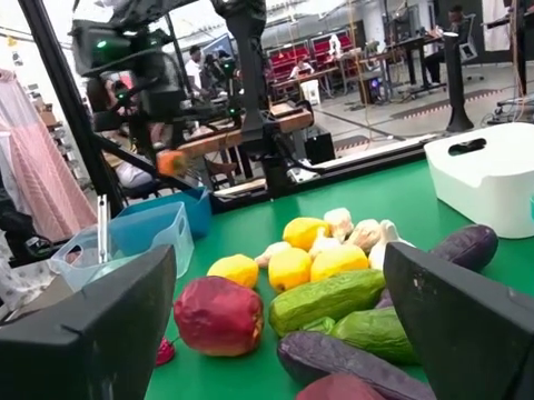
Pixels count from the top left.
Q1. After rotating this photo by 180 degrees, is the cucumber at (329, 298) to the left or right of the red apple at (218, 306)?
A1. Left.

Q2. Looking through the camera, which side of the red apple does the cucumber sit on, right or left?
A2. Right.

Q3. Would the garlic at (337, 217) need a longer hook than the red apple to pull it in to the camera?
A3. Yes.

